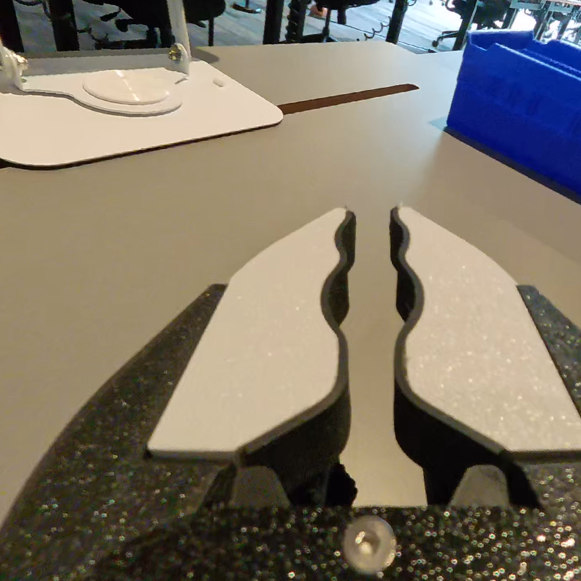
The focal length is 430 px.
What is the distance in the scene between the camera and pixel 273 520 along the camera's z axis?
0.185 ft

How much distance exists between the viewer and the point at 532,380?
7.0cm

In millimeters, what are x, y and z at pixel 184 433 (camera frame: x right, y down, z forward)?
(-14, 21, 73)

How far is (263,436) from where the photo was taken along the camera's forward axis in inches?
2.74

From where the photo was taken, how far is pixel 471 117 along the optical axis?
44.2cm

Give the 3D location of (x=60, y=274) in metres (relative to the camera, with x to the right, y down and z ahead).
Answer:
(-0.108, -0.011, 0.240)

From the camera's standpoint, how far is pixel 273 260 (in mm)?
106

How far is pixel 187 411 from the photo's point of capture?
0.08 meters

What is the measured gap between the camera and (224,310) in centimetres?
9.4

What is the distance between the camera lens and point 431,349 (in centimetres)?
7.8

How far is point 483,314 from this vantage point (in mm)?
83
